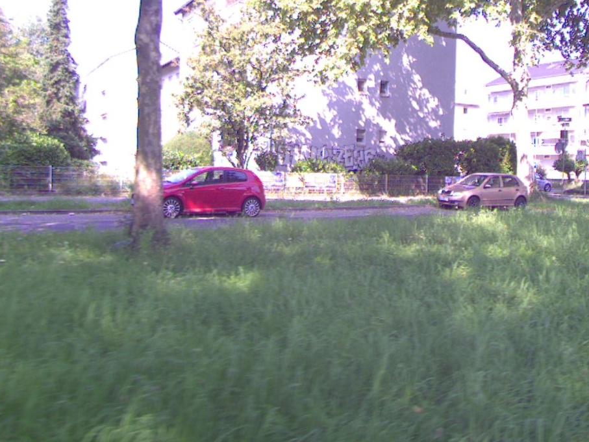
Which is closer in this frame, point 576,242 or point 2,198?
point 576,242

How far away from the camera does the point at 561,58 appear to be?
1354 inches

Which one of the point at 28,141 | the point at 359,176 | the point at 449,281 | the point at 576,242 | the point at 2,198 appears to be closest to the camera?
the point at 449,281

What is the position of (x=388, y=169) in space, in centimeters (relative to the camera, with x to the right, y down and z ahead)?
(461, -245, 3116)

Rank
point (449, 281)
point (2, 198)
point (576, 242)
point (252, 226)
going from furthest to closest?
point (2, 198), point (252, 226), point (576, 242), point (449, 281)

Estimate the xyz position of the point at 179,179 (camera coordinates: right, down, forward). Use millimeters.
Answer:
(-3251, -1157, 18386)

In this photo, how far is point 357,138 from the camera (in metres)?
36.1

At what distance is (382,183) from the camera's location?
30.8 meters

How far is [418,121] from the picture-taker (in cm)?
3765

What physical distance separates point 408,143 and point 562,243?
24083mm

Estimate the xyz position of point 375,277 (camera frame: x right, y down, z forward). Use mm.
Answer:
(730, 484, 5768)

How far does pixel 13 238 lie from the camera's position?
7103mm

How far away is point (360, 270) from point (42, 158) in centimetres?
1998

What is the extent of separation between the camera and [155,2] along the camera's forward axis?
7827mm

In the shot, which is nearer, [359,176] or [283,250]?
[283,250]

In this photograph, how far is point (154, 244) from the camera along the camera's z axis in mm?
7357

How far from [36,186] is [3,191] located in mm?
4394

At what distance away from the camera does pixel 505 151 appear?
35.6 metres

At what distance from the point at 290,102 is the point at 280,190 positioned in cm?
1146

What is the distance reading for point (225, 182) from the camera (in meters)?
19.2

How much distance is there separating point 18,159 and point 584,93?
64566 mm

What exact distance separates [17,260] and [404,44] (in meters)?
33.7
